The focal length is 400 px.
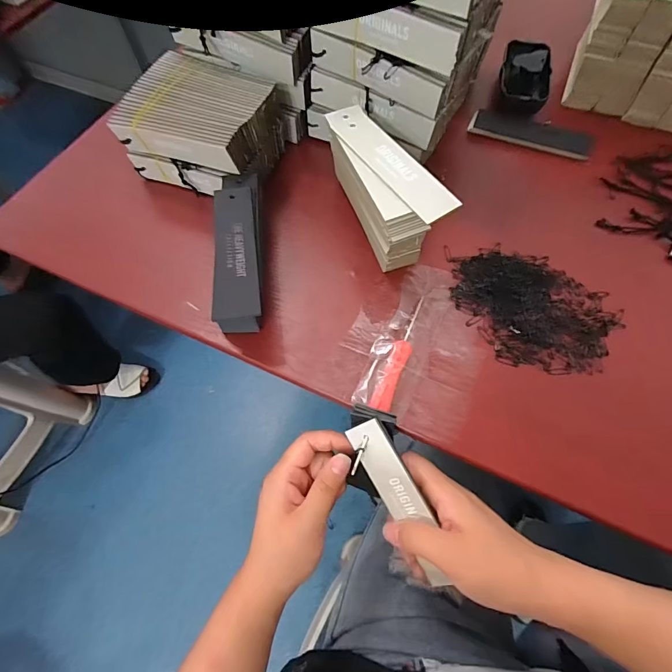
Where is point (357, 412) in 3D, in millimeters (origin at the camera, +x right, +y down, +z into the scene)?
(16, 56, 290)

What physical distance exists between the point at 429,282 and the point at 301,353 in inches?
5.12

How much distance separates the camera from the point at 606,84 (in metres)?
0.432

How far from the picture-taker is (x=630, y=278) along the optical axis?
35.0 cm

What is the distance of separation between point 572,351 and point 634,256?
0.415ft

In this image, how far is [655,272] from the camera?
0.355m

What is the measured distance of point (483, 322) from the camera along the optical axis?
0.335 meters

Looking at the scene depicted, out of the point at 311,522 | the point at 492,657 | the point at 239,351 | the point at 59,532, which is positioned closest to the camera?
the point at 311,522

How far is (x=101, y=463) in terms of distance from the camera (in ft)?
3.463

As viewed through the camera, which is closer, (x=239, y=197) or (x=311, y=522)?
(x=311, y=522)

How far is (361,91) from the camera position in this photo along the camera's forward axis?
0.364 meters

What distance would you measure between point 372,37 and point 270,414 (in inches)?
37.87

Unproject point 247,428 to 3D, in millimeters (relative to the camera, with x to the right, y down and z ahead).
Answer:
(-251, 262, 1130)

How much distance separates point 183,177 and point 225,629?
0.378m

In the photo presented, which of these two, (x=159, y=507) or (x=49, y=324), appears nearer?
(x=49, y=324)

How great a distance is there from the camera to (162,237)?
39.3 centimetres

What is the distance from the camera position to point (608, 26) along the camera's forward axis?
39.4cm

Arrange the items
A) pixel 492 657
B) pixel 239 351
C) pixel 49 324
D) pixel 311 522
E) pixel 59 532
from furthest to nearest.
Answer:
pixel 59 532 → pixel 49 324 → pixel 492 657 → pixel 239 351 → pixel 311 522

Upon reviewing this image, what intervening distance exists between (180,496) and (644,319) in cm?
110.3

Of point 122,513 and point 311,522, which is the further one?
point 122,513

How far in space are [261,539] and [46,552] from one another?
105.9cm

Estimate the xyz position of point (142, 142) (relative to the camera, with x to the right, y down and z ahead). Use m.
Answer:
(-0.179, -0.179, 0.368)

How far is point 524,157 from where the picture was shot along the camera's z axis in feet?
1.396
